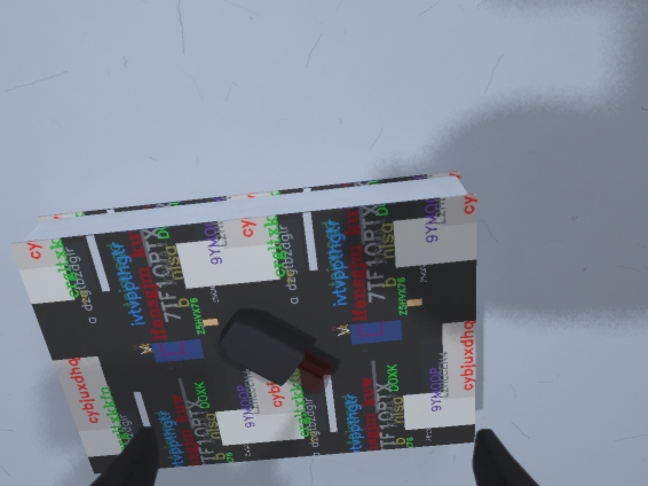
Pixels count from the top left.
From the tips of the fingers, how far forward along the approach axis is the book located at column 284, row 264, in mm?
about 115 mm

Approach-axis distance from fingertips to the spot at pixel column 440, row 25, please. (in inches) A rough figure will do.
about 5 in

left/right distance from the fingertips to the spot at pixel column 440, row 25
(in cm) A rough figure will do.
4 cm right

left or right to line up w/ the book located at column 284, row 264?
left

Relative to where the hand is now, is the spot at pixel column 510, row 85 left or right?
right

